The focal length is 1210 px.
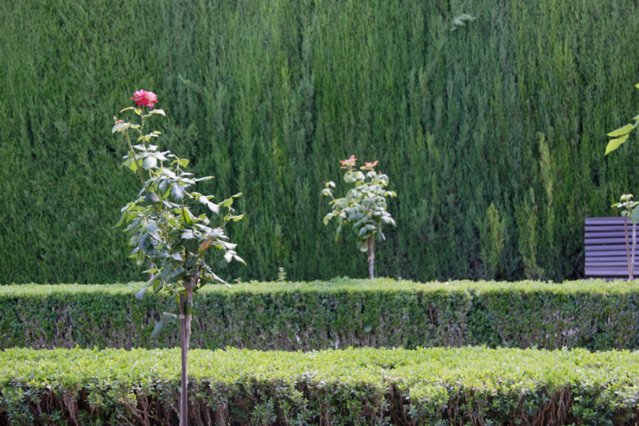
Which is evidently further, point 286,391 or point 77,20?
point 77,20

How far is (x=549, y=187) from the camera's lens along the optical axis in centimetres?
1494

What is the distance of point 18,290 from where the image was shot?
39.8ft

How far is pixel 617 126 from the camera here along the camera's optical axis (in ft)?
47.3

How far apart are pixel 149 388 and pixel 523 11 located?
33.9 feet

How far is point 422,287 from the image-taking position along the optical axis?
413 inches

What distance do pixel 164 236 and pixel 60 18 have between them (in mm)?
12198

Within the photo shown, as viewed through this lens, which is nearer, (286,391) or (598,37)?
(286,391)

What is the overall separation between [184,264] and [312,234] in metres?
10.5

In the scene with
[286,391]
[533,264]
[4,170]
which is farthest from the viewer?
[4,170]

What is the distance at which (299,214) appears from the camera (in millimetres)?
16469

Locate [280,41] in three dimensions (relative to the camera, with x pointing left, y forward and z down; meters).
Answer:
(0.54, 16.77, -2.39)

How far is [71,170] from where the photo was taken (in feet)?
56.6

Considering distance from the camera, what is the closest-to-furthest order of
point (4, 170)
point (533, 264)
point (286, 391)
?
1. point (286, 391)
2. point (533, 264)
3. point (4, 170)

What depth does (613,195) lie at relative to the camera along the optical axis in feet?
48.1

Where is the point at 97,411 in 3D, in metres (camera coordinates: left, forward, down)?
(1.19, 6.45, 1.06)

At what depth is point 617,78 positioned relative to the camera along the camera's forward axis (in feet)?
48.4

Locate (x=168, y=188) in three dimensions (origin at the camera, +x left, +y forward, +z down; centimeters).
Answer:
(71, 568, -12)

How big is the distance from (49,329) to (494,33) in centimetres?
710

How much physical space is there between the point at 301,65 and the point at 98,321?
6314 millimetres

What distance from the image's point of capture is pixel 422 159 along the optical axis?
51.9ft

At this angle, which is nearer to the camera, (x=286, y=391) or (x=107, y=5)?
(x=286, y=391)

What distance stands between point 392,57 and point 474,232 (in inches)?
103
